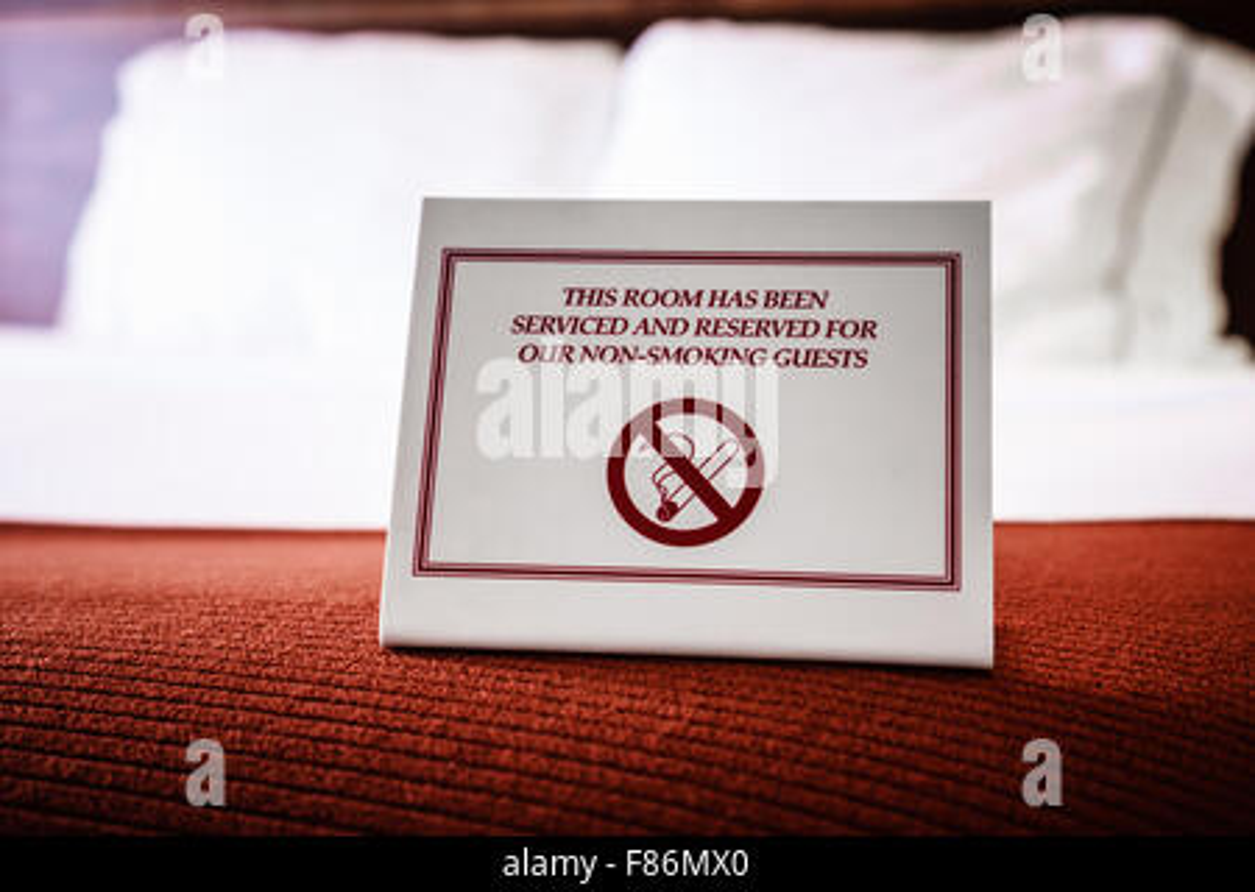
Input: How much distance separates the camera from the white pillow at (921,143)? Reply in plain English.
Output: Maybe 103.9 centimetres.
